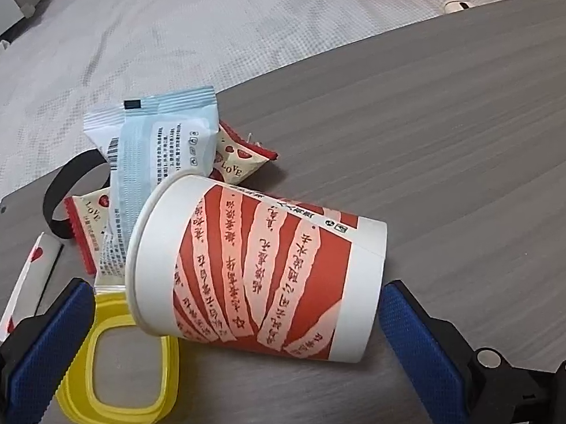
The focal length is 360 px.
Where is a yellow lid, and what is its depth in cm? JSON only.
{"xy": [122, 380], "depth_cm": 15.4}
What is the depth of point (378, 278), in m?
0.10
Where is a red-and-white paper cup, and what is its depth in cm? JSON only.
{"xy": [260, 276], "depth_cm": 10.4}
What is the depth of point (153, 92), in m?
0.48
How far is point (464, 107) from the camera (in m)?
0.18
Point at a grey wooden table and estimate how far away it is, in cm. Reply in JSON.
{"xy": [497, 154], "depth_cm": 15.2}
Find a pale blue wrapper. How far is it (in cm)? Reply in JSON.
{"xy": [156, 160], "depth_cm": 15.2}
